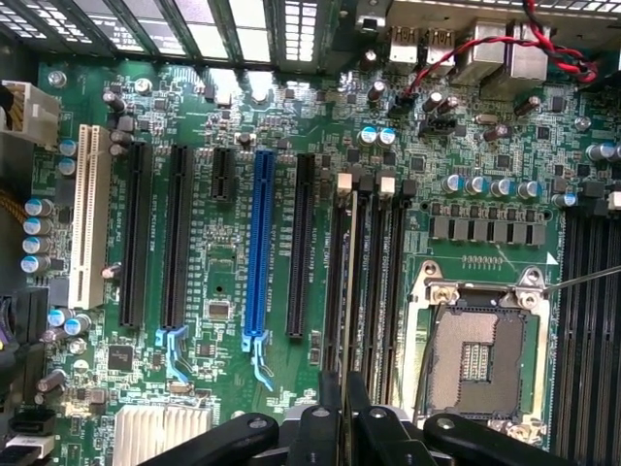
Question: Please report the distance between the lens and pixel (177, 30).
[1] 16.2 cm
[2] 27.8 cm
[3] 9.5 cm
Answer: 1

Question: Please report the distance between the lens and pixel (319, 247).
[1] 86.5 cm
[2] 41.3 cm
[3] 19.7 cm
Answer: 3

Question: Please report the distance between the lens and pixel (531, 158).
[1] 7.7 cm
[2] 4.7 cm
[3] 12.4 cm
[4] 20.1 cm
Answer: 4

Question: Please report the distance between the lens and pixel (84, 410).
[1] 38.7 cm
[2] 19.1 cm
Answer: 2

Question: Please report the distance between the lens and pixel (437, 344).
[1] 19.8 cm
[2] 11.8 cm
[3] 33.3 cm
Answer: 1

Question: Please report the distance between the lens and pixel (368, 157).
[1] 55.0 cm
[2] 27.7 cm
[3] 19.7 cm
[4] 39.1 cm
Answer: 3

